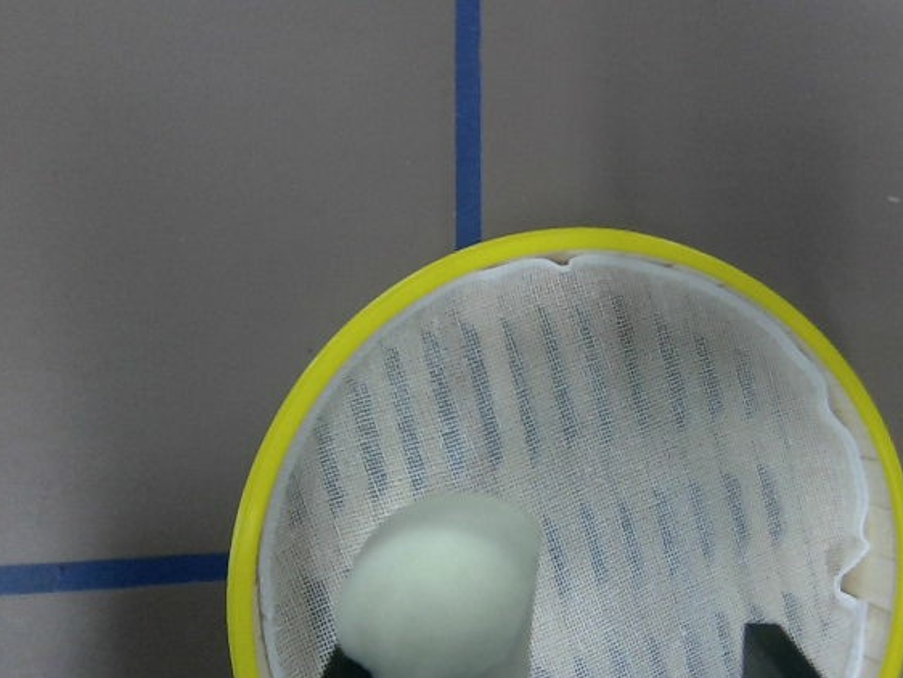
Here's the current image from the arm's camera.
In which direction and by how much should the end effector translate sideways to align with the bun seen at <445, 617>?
2.4 centimeters to the left
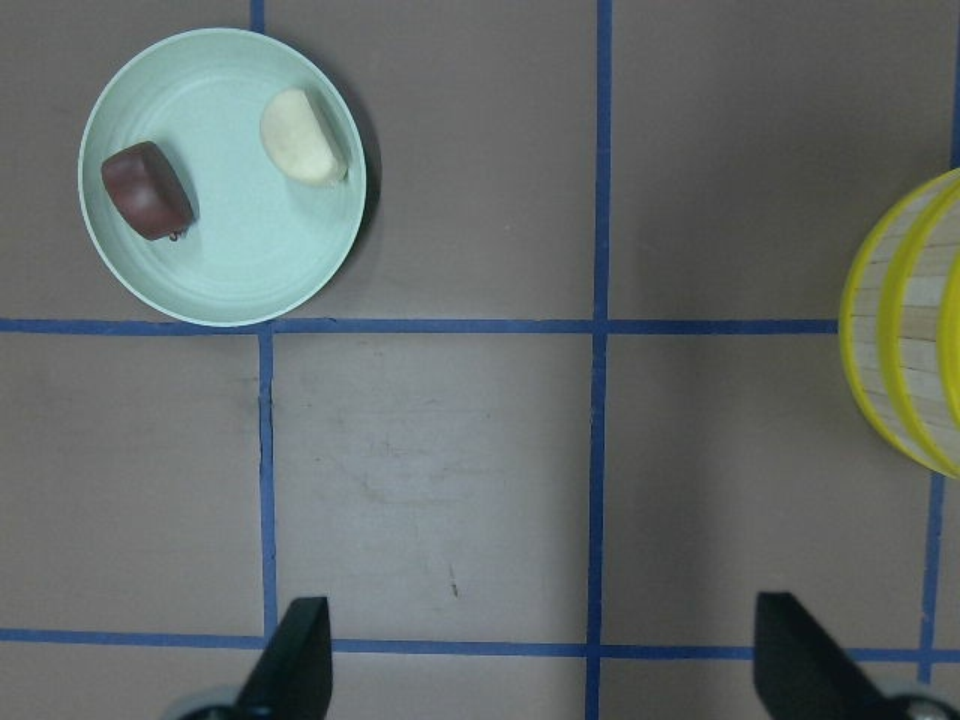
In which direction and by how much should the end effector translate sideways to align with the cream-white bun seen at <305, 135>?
12.8 centimeters to the left
